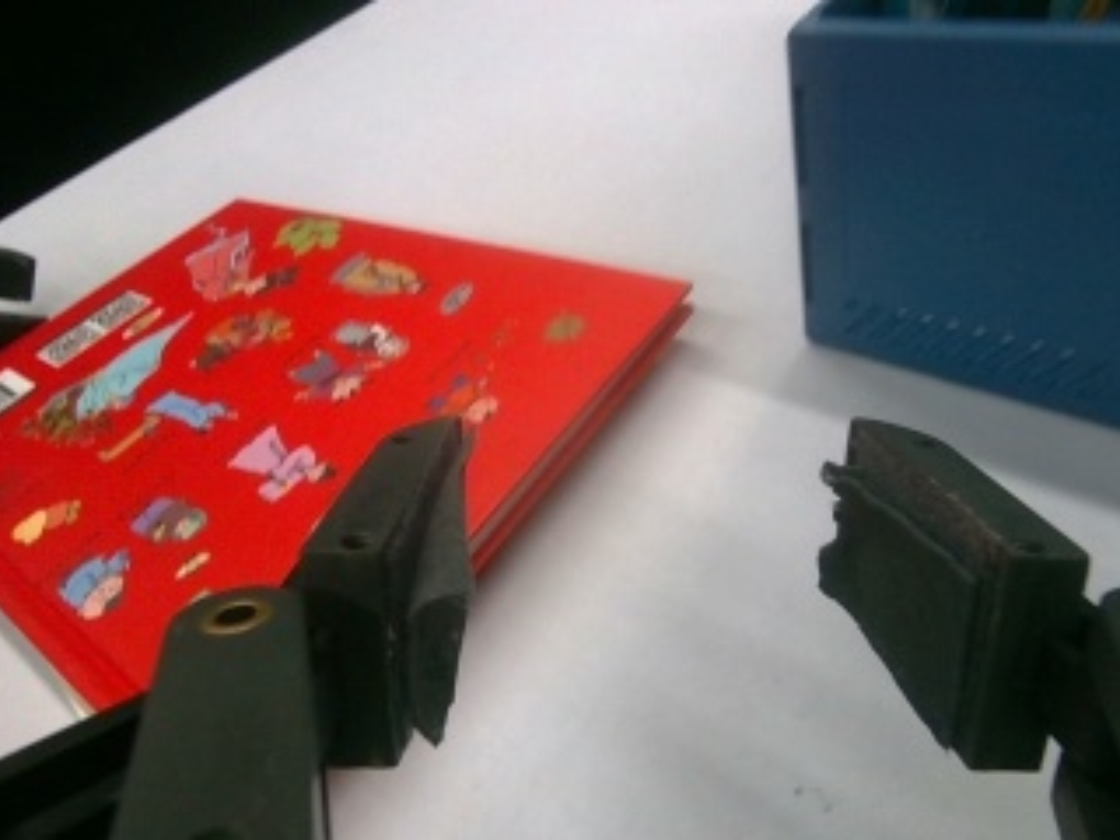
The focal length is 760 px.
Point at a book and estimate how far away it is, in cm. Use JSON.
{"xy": [278, 390], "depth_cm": 24.2}
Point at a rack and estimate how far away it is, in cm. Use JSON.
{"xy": [1072, 211], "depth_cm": 15.0}
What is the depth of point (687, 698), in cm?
16.1
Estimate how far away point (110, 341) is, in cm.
28.4
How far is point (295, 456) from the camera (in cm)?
21.9
